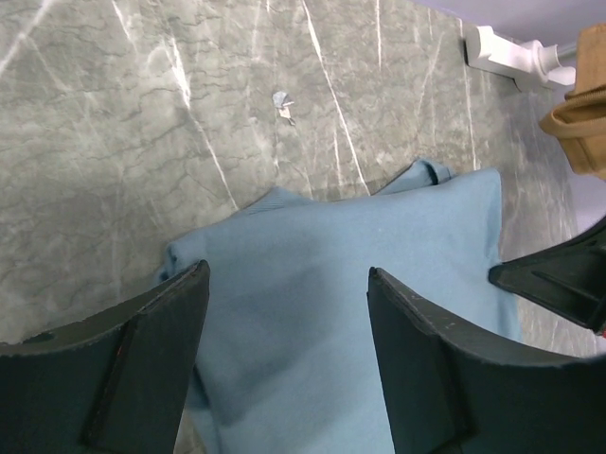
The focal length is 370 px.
(1) Camera-to-cloth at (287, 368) range? Tell me briefly.
Solution: Roughly 6.7 inches.
